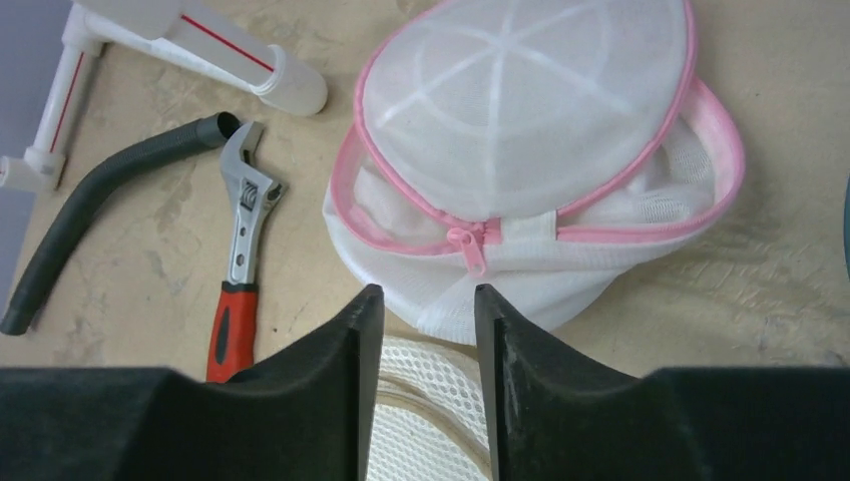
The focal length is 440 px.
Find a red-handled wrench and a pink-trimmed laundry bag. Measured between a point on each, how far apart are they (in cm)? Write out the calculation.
Red-handled wrench: pixel (255, 190), depth ≈ 31.2 cm
Pink-trimmed laundry bag: pixel (541, 157), depth ≈ 18.6 cm
Gap in the image plane ≈ 17.5 cm
Depth gap = 31.2 − 18.6 = 12.6 cm
Total distance = √(gap in the image plane² + depth gap²) = √(17.5² + 12.6²) = 21.6 cm
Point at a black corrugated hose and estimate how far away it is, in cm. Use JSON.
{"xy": [201, 135], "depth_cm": 34.0}
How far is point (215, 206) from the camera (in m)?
0.35
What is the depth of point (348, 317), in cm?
10.9
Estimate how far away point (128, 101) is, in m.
0.44
